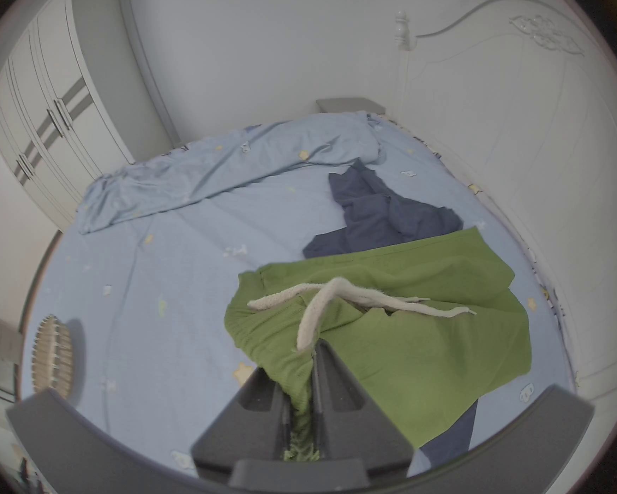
Say whether point 154,109 is located less than 18in from the camera that shot this.
1) No
2) Yes
Answer: 1
Need to know how much deeper point 374,126 is than point 201,293.
1) 8.5in
2) 11.9in
3) 23.4in
4) 16.7in
Answer: 4
If I'm looking through this camera, how far away is point 323,83?
1) 20.1in
2) 41.9in
Answer: 2
Could you work out the distance between point 224,142 and point 374,126?
1) 26.3in
2) 47.0in
Answer: 1
I'd like the distance from the camera to point 296,94.
1) 89.0in
2) 43.4in
Answer: 2
